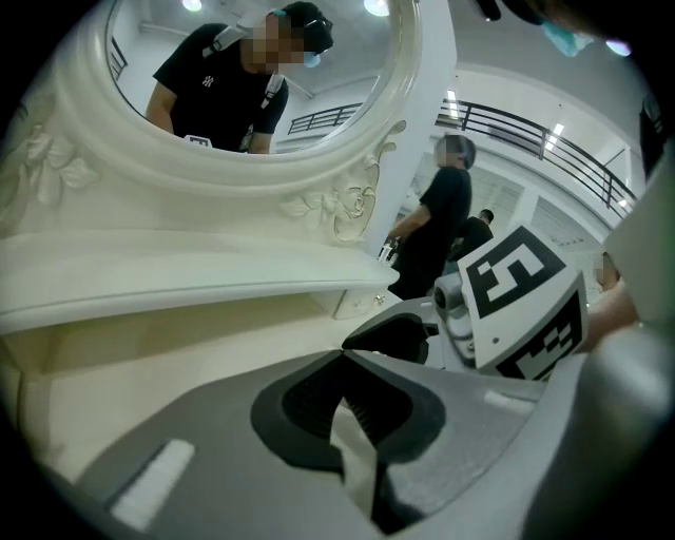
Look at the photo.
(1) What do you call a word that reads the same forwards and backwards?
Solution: A word that reads the same in both directions is called a palindrome.
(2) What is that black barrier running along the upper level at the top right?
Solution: A metal railing
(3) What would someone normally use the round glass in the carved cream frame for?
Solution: Looking at their own reflection
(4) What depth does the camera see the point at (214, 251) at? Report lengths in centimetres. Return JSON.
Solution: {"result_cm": 13.2}
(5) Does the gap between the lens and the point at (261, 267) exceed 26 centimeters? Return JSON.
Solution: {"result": false}
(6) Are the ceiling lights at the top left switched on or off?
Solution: The ceiling lights are switched on.
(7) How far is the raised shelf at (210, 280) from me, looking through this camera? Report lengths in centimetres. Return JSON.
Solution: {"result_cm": 9.6}
